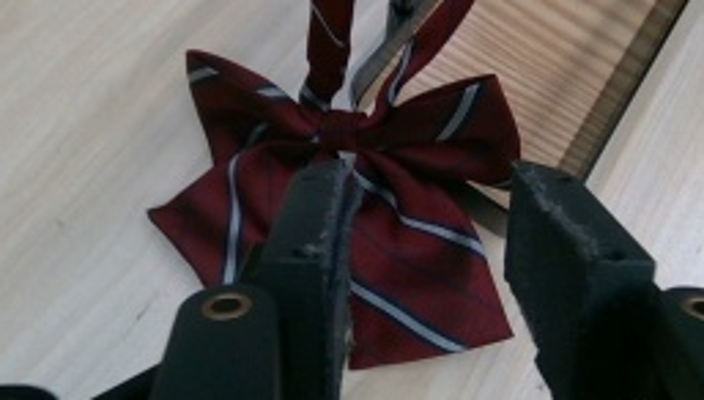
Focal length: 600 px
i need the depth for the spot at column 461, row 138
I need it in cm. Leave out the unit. 20.2
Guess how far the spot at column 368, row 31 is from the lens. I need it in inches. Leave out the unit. 11.1
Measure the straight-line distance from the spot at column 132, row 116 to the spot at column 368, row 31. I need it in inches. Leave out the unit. 4.5
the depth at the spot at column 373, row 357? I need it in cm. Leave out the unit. 22.9
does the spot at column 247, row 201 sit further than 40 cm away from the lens no
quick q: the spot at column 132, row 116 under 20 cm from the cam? no
